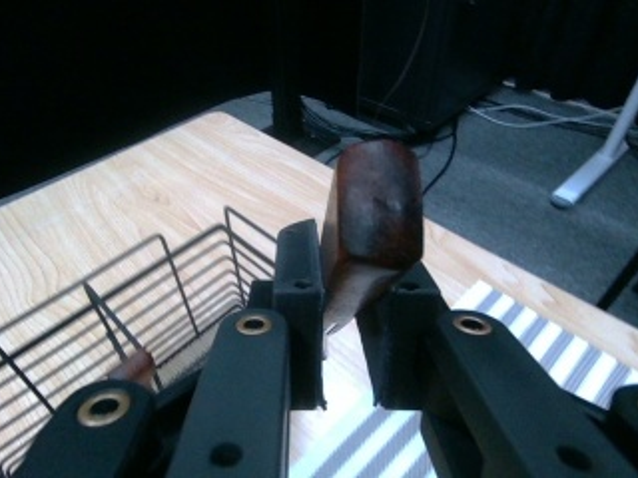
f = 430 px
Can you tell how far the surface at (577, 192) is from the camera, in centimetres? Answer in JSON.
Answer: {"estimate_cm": 145.4}
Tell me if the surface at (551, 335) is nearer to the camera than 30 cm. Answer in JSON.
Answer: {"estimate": false}
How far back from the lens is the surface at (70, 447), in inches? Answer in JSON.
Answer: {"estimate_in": 1.9}
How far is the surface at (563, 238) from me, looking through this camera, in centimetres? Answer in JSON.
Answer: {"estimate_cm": 136.2}
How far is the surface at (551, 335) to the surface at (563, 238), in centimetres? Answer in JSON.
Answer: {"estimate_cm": 110.9}
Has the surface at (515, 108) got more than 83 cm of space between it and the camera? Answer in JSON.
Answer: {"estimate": true}
